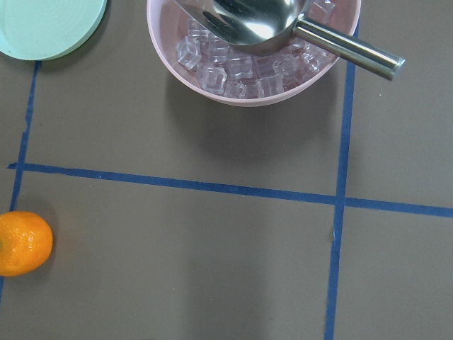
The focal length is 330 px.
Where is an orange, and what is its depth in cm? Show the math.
Pixel: (25, 234)
Endpoints: (26, 212), (26, 272)
Size in pixels = 272 - 212 = 60 px
Physical size ≈ 6.9 cm
Distance from the camera = focal length × physical size / size in pixels = 330 × 6.9 / 60 = 38.0 cm
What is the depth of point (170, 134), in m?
0.404
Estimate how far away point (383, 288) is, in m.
0.355
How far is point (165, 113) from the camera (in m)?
0.408
